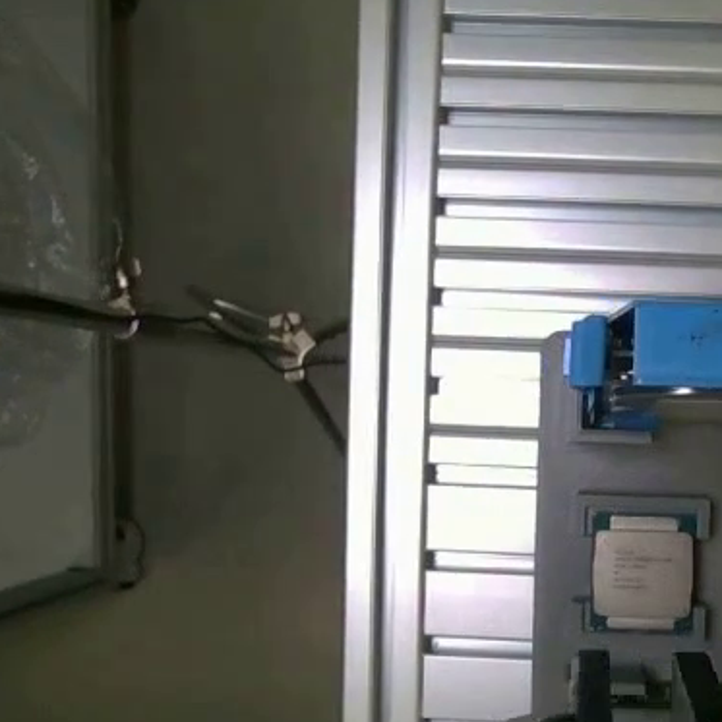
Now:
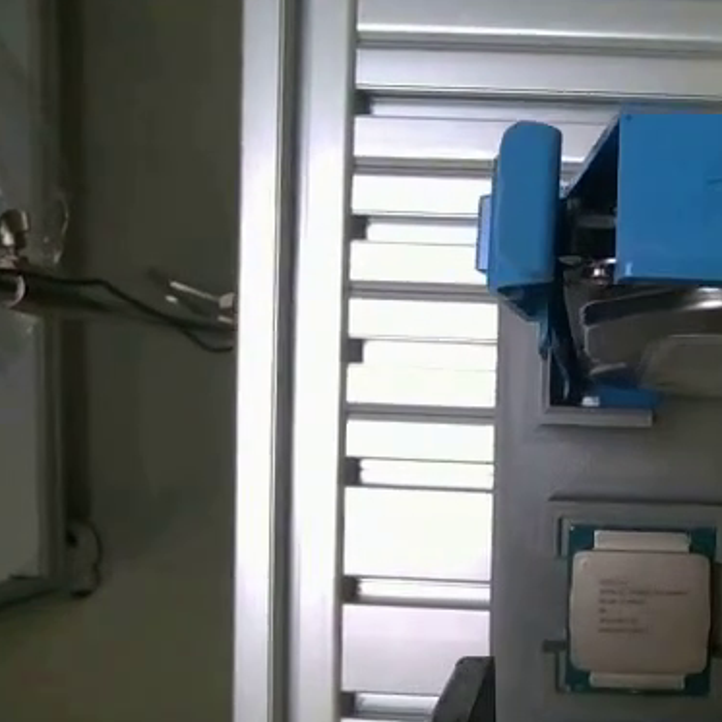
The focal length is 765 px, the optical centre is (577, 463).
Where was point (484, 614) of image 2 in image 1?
[530, 578]
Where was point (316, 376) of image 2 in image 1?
[405, 405]
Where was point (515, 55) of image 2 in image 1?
[553, 172]
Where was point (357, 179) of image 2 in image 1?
[437, 261]
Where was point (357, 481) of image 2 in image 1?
[435, 480]
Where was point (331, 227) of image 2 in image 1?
[418, 298]
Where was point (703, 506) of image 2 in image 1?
[688, 498]
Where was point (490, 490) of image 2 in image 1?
[535, 487]
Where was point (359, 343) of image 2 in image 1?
[436, 380]
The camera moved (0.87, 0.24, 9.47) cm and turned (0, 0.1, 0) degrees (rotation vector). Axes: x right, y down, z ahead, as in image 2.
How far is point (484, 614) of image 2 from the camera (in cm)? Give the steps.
In image 1: (530, 578)
Lens distortion: small
Corrected for the turn = (530, 578) rotated by (0, -0.1, 0) degrees = (529, 578)
Shift in x = 529 - 484 = 45 px
Pixels from centre = 529 - 577 = -48 px
Depth = (focal length × move right - pixels from centre × move ahead) / shift = (765 × 0.87 - (-48) × 9.47) / 45 = (665.55 - (-454.56)) / 45 = 1120.11 / 45 = 24.9 cm
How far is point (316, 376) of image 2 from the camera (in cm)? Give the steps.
In image 1: (405, 405)
Lens distortion: small
Corrected for the turn = (405, 405) rotated by (0, -0.1, 0) degrees = (404, 405)
Shift in x = 404 - 316 = 88 px
Pixels from centre = 404 - 577 = -173 px
Depth = (focal length × move right - pixels from centre × move ahead) / shift = (765 × 0.87 - (-173) × 9.47) / 88 = (665.55 - (-1638.31)) / 88 = 2303.86 / 88 = 26.2 cm
